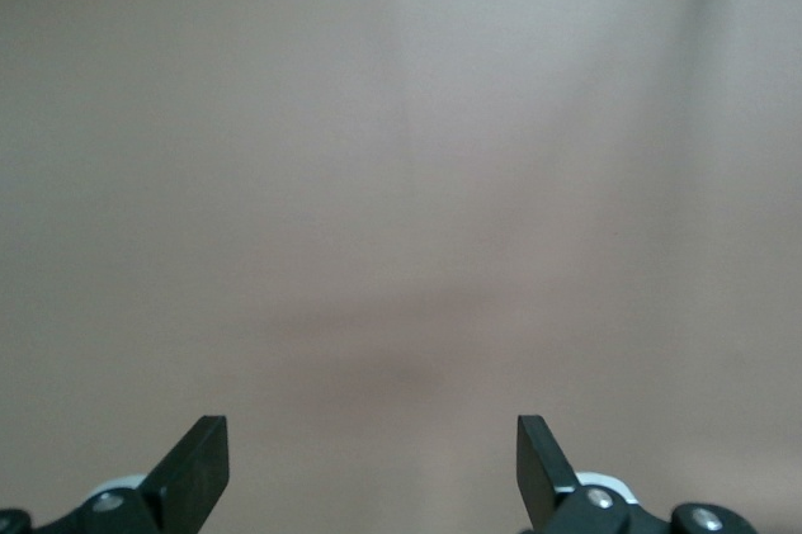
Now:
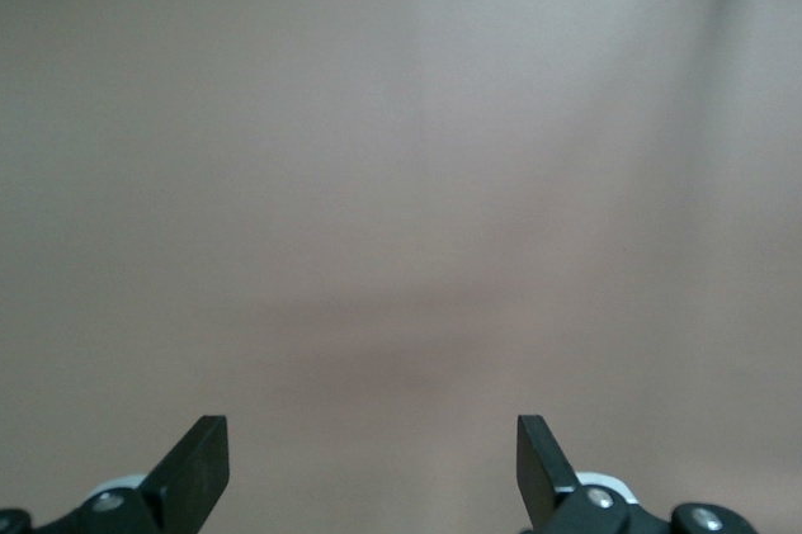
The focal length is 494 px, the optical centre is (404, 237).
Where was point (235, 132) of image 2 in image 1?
[214, 128]
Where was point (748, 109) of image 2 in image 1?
[736, 89]
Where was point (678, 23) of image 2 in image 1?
[661, 3]
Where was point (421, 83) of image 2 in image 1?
[402, 72]
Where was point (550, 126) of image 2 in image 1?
[534, 112]
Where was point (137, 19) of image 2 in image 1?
[111, 16]
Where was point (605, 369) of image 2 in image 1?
[601, 360]
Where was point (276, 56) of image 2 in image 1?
[253, 49]
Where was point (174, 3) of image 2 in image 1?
out of view
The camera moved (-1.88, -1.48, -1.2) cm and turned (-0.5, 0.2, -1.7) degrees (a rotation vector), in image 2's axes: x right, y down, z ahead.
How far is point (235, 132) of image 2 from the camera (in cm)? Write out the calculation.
Match in image 1: (214, 128)
Lens distortion: small
Corrected for the turn = (214, 128) rotated by (0.5, -0.2, 1.7) degrees = (215, 118)
Shift in x = 215 − 235 = -20 px
Pixels from centre = 215 − 404 = -189 px
Depth = (focal length × move right − pixels from centre × move ahead) ÷ shift = (494 × (-1.88) − (-189) × (-1.2)) ÷ (-20) = (-928.72 − 226.8) ÷ (-20) = -1155.52 ÷ (-20) = 57.8 cm
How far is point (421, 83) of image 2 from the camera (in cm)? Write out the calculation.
Match in image 1: (402, 72)
Lens distortion: small
Corrected for the turn = (402, 72) rotated by (0.5, -0.2, 1.7) degrees = (405, 67)
Shift in x = 405 − 421 = -16 px
Pixels from centre = 405 − 404 = 1 px
Depth = (focal length × move right − pixels from centre × move ahead) ÷ shift = (494 × (-1.88) − 1 × (-1.2)) ÷ (-16) = (-928.72 − (-1.2)) ÷ (-16) = -927.52 ÷ (-16) = 58.0 cm
